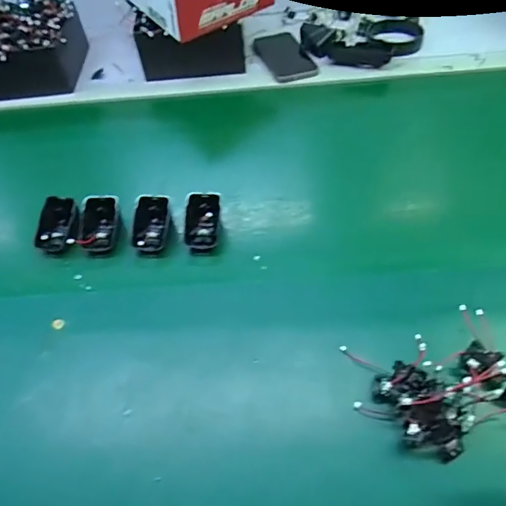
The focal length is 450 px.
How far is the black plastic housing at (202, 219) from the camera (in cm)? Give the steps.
Edges: (202, 193), (201, 254)
Real size across the line of sight: about 7.4 cm
Size in pixels = sqrt((202 - 201)^2 + (254 - 193)^2) = 61 px
Depth = focal length * real size / size in pixels = 450 * 7.4 / 61 = 54.6 cm
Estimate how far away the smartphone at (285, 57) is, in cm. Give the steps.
Edges: (254, 39), (317, 74)
Real size across the line of sight: about 12.8 cm
Size in pixels = sqrt((317 - 254)^2 + (74 - 39)^2) = 72 px
Depth = focal length * real size / size in pixels = 450 * 12.8 / 72 = 80.0 cm
